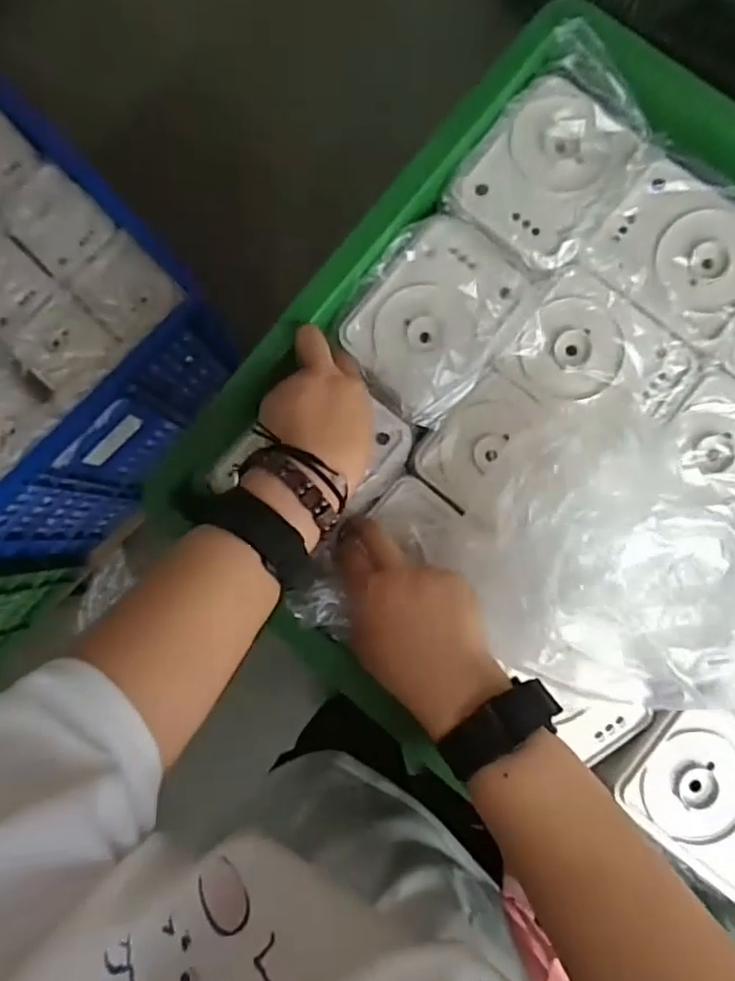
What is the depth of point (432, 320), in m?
0.442
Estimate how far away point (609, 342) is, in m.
0.453
